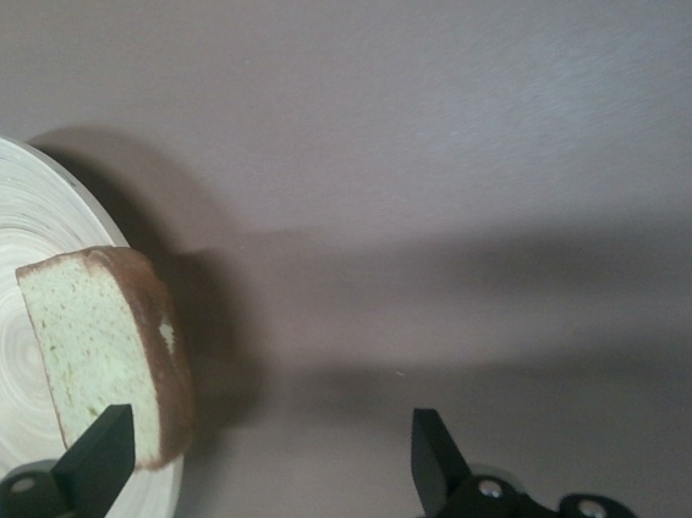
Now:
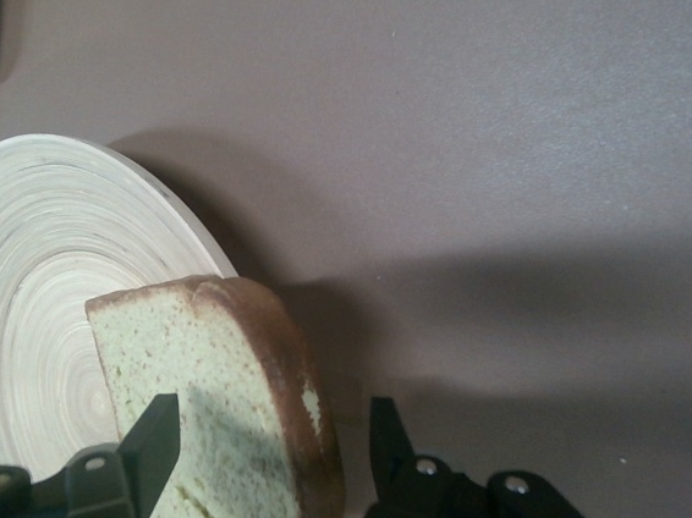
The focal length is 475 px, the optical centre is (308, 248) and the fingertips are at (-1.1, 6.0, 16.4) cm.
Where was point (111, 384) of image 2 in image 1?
[39, 335]
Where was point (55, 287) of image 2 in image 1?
out of view
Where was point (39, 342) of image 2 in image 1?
out of view
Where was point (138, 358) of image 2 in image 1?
[56, 311]
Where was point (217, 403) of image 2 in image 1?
[107, 338]
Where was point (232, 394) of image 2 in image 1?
[115, 330]
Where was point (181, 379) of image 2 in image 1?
[84, 323]
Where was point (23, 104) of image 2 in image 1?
out of view
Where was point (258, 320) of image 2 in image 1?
[129, 276]
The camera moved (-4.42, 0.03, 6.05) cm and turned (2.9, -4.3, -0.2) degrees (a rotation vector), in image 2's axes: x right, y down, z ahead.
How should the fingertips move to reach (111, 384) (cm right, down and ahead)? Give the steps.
Match in image 1: (39, 335)
Lens distortion: small, but the point shifts too little to triangulate reliably
Estimated depth ≈ 21.9 cm
Right of the camera = (x − centre x) × depth ÷ focal length = (111 − 308) × 21.9 ÷ 475 = -9.1 cm
Down from the camera = (y − centre y) × depth ÷ focal length = (384 − 248) × 21.9 ÷ 475 = 6.3 cm
From the fingertips = (right, down, depth) − fingertips = (-9.1, 6.3, 21.9) − (-1.1, 6.0, 16.4) = (-8.0, 0.3, 5.5) cm
Would the fingertips close on that exact spot? no
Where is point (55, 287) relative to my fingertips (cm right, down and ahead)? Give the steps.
Match in image 1: out of view, so can't triangulate
Estimated depth ≈ 27.1 cm
Right of the camera ≈ -14.6 cm
Down from the camera ≈ 2.2 cm
From the fingertips = (right, down, depth) − fingertips = (-14.6, 2.2, 27.1) − (-1.1, 6.0, 16.4) = (-13.5, -3.8, 10.7) cm
Would the fingertips close on that exact spot? no
